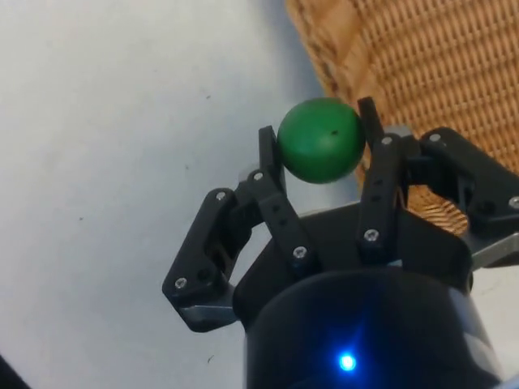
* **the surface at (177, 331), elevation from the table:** 0.0 centimetres.
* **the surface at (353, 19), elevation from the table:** 2.0 centimetres.
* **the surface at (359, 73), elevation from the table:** 3.6 centimetres.
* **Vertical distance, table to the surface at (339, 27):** 3.9 centimetres.
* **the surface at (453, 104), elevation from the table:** 1.5 centimetres.
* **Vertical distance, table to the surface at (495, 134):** 1.5 centimetres.
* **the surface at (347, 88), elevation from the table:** 5.6 centimetres.
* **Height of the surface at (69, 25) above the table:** 0.0 centimetres.
